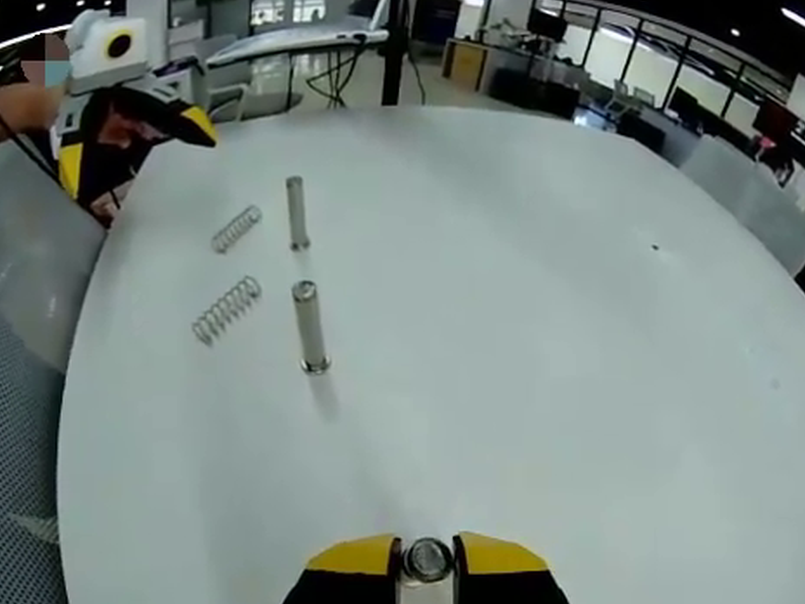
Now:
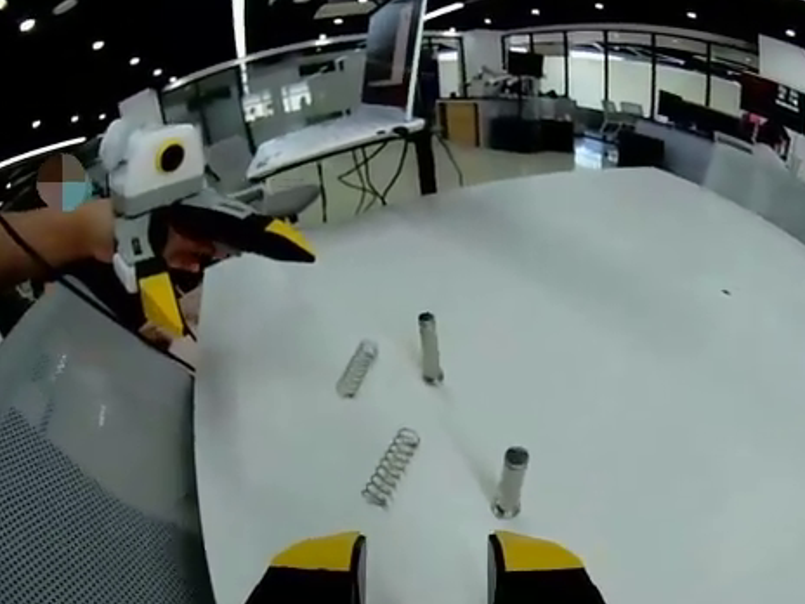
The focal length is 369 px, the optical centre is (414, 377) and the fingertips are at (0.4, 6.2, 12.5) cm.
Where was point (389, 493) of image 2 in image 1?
[217, 332]
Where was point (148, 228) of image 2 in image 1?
[85, 105]
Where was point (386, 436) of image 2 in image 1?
[231, 281]
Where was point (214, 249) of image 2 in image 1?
[143, 128]
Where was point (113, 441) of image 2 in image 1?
[26, 284]
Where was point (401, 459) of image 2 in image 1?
[238, 304]
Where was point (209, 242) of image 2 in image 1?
[139, 122]
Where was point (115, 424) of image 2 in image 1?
[32, 269]
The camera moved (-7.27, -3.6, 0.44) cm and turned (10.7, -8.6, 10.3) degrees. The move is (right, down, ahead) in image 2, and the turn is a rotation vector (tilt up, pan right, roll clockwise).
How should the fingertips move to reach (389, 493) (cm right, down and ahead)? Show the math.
Same point in image 1: (217, 332)
Lens distortion: too large to triangulate
Depth ≈ 21.6 cm
Right of the camera ≈ -1.5 cm
Down from the camera ≈ 7.0 cm
Offset = (right, down, depth) - fingertips = (-1.5, 7.0, 21.6) - (0.4, 6.2, 12.5) = (-1.9, 0.8, 9.1) cm
Would the fingertips close on that exact spot? no
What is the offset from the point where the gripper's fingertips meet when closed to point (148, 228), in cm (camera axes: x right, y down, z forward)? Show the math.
Same point in image 1: (85, 105)
Lens distortion: too large to triangulate
Depth ≈ 18.9 cm
Right of the camera ≈ -18.3 cm
Down from the camera ≈ -10.3 cm
Offset = (right, down, depth) - fingertips = (-18.3, -10.3, 18.9) - (0.4, 6.2, 12.5) = (-18.7, -16.5, 6.4) cm
Would the fingertips close on that exact spot? no
